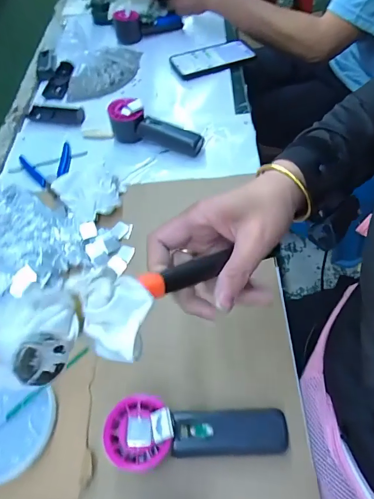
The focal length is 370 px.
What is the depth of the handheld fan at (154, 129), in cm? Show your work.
Edges: (108, 118), (203, 137)
Real size ≈ 15.3 cm
Size in pixels = √((203 − 108)² + (137 − 118)²) = 97 px
Depth = focal length × real size ÷ size in pixels = 370 × 15.3 ÷ 97 = 58.4 cm
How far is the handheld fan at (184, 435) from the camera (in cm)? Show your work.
Edges: (102, 433), (288, 433)
Real size ≈ 16.3 cm
Size in pixels = 288 − 102 = 186 px
Depth = focal length × real size ÷ size in pixels = 370 × 16.3 ÷ 186 = 32.4 cm
